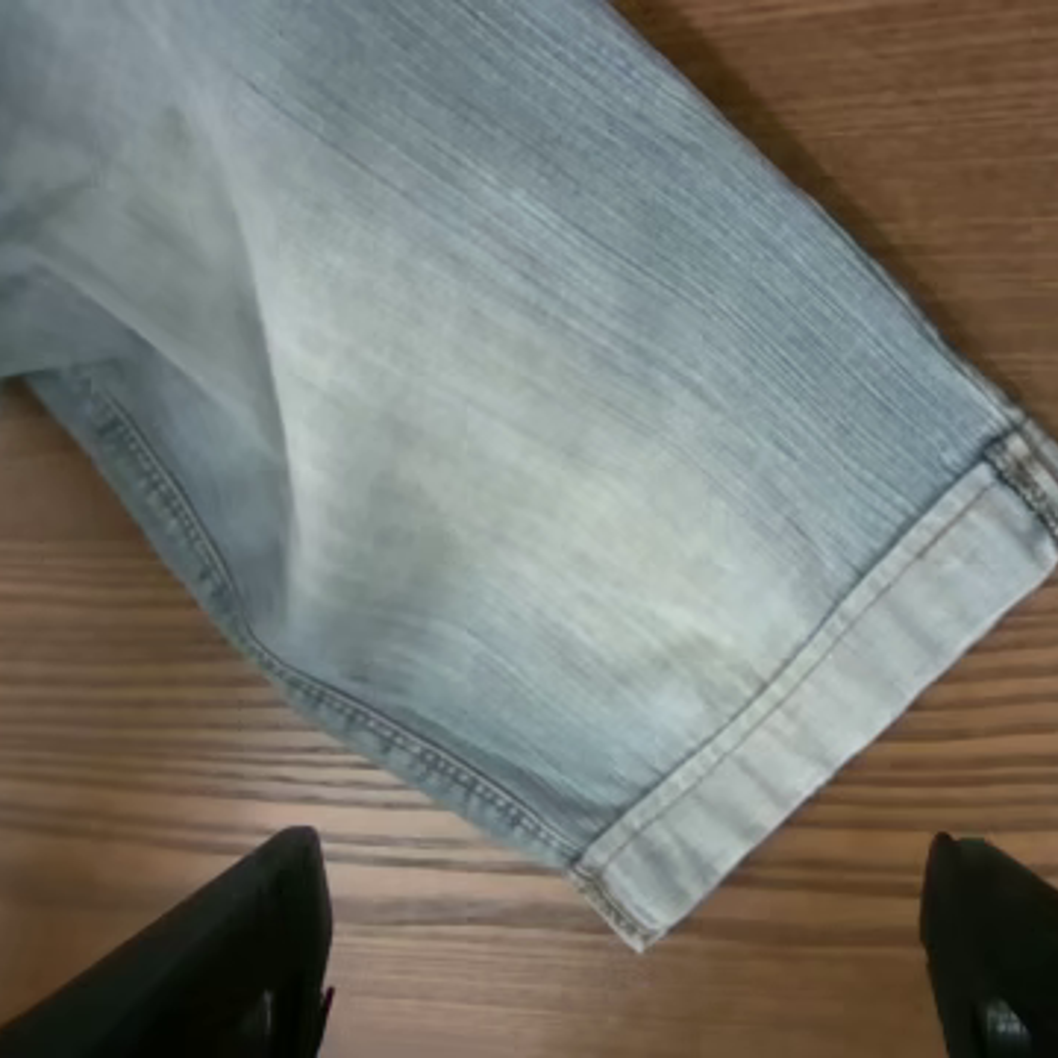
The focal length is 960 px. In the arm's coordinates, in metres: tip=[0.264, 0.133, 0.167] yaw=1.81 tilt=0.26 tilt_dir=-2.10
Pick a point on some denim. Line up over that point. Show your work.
Denim: pixel (568, 468)
Going straight down, the gripper lands at: (767, 503)
Error right in the picture ≈ -0.055 m
Error up in the picture ≈ 0.007 m
Picture right, in the arm's axes = (cos(yaw), sin(yaw)) = (cos(1.81), sin(1.81)) = (-0.237, 0.972)
Picture up, in the arm's axes = (-sin(yaw), cos(yaw)) = (-0.972, -0.237)
Move = error right · picture right + error up · picture up = -0.055 · (-0.237, 0.972) + 0.007 · (-0.972, -0.237) = (0.006, -0.055) m
Goal = tip + move = (0.264, 0.133) + (0.006, -0.055) = (0.270, 0.078) m
Length of the move = √(0.006² + (-0.055)²) = 0.055 m
Lined up already (within 0.02 m)? 0.055 ≥ 0.02, so no
